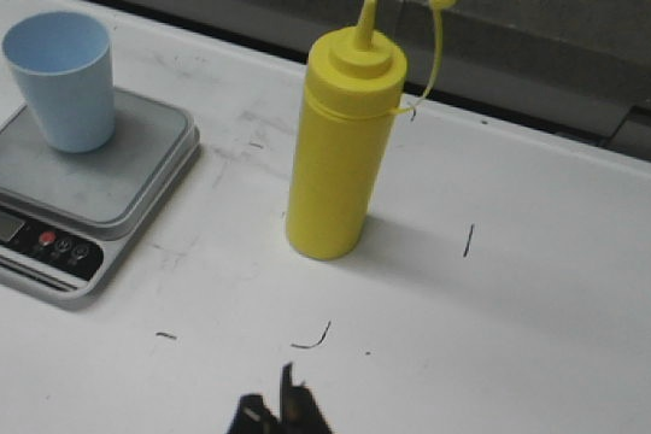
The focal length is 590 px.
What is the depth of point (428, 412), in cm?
41.0
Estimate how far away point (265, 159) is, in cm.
54.1
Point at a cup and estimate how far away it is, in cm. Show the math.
Location: (57, 53)
Endpoints: (26, 98), (110, 62)
Size in the image = √((110 - 26)² + (98 - 62)²) = 91 px
Physical size ≈ 6.6 cm
Depth = focal length × physical size / size in the image = 590 × 6.6 / 91 = 42.8 cm
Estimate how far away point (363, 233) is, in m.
0.499
